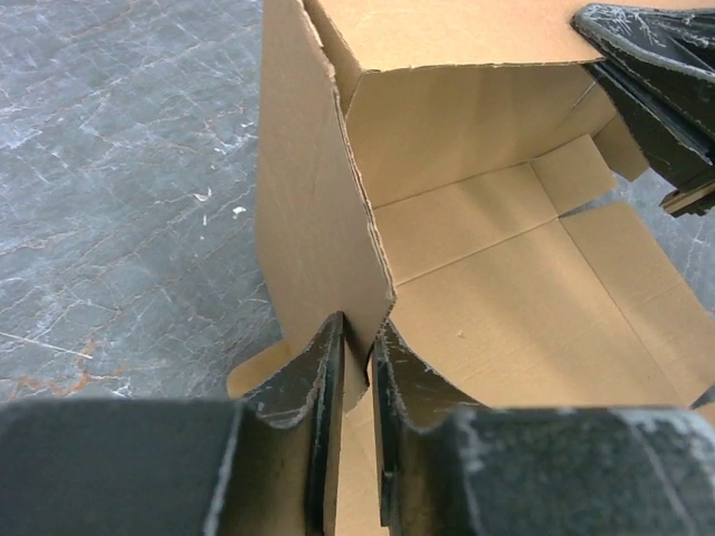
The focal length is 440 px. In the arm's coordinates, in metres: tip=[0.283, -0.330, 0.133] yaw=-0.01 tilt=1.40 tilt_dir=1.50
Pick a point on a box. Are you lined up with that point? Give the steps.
Box: pixel (440, 134)
Spot straight below the gripper: (357, 326)
Offset right in the picture ≈ 0.065 m
Offset up in the picture ≈ 0.150 m
Picture right, in the arm's axes = (cos(yaw), sin(yaw)) = (cos(-0.01), sin(-0.01)) = (1.000, -0.010)
Picture up, in the arm's axes = (-sin(yaw), cos(yaw)) = (0.010, 1.000)
Move = offset right · picture right + offset up · picture up = 0.065 · (1.000, -0.010) + 0.150 · (0.010, 1.000) = (0.067, 0.149) m
New position = tip + move = (0.283, -0.330) + (0.067, 0.149) = (0.350, -0.181) m
Length of the move = √(0.067² + 0.149²) = 0.163 m
Lined up (within 0.02 m)? 0.163 ≥ 0.02, so no
